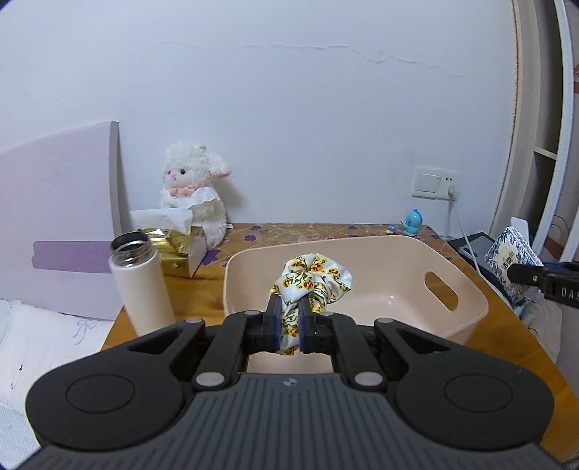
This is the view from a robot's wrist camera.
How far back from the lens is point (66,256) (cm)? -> 54.4 centimetres
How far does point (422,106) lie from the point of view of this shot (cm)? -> 58.4 centimetres
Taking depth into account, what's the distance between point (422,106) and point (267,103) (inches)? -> 15.6 inches
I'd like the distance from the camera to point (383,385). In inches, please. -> 2.2 inches
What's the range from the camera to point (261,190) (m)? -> 0.654 metres
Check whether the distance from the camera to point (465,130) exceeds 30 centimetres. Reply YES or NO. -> YES
